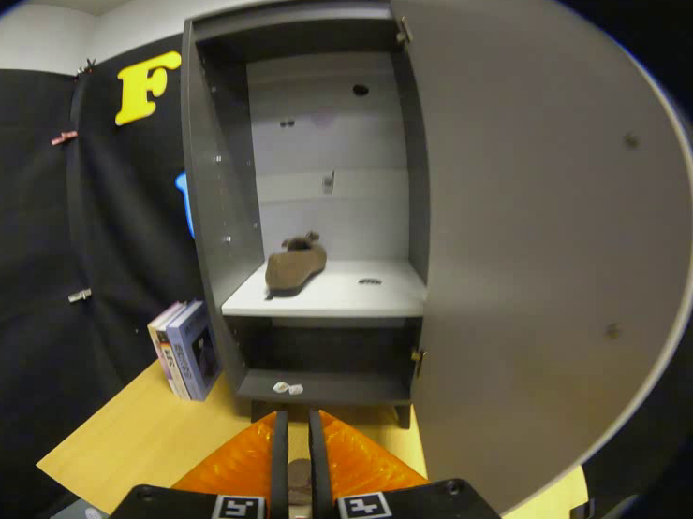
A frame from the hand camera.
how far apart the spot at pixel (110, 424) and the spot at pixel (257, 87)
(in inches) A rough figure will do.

Straight line: 13 inches.

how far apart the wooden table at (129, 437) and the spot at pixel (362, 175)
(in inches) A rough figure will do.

Straight line: 12 inches.

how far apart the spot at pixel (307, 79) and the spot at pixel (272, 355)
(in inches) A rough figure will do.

Straight line: 10 inches.

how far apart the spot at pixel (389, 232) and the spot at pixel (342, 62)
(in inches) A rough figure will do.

Straight line: 7 inches.

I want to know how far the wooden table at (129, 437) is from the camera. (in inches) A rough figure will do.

6 inches, roughly.

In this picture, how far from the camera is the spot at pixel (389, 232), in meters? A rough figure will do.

0.24 meters, roughly.

